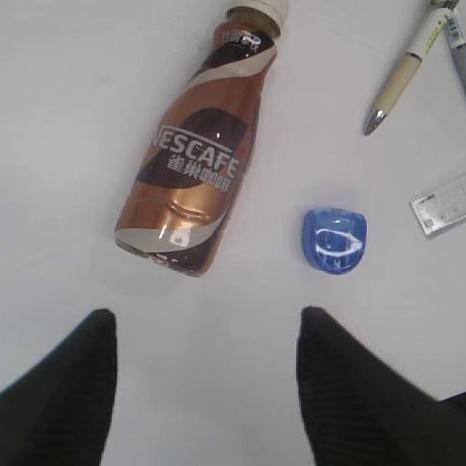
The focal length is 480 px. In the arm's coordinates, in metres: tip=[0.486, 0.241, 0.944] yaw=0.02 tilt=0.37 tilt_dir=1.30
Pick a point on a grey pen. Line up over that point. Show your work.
Grey pen: at (463, 50)
Going straight down, the gripper lands at: (178, 273)
Error right in the image ≈ 0.184 m
Error up in the image ≈ 0.136 m
Image right, in the arm's axes = (cos(yaw), sin(yaw)) = (cos(0.02), sin(0.02)) = (1.000, 0.020)
Image up, in the arm's axes = (-sin(yaw), cos(yaw)) = (-0.020, 1.000)
Move = error right × image right + error up × image up = 0.184 × (1.000, 0.020) + 0.136 × (-0.020, 1.000) = (0.181, 0.140) m
Goal = tip + move = (0.486, 0.241) + (0.181, 0.140) = (0.667, 0.381) m
Length of the move = √(0.181² + 0.140²) = 0.229 m
Lined up before moving (within 0.02 m)? 0.229 ≥ 0.02, so no
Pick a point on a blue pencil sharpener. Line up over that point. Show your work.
Blue pencil sharpener: at (333, 232)
Going straight down, the gripper lands at: (178, 273)
Error right in the image ≈ 0.096 m
Error up in the image ≈ 0.020 m
Image right, in the arm's axes = (cos(yaw), sin(yaw)) = (cos(0.02), sin(0.02)) = (1.000, 0.020)
Image up, in the arm's axes = (-sin(yaw), cos(yaw)) = (-0.020, 1.000)
Move = error right × image right + error up × image up = 0.096 × (1.000, 0.020) + 0.020 × (-0.020, 1.000) = (0.096, 0.022) m
Goal = tip + move = (0.486, 0.241) + (0.096, 0.022) = (0.582, 0.263) m
Length of the move = √(0.096² + 0.022²) = 0.098 m
Lined up before moving (within 0.02 m)? 0.098 ≥ 0.02, so no
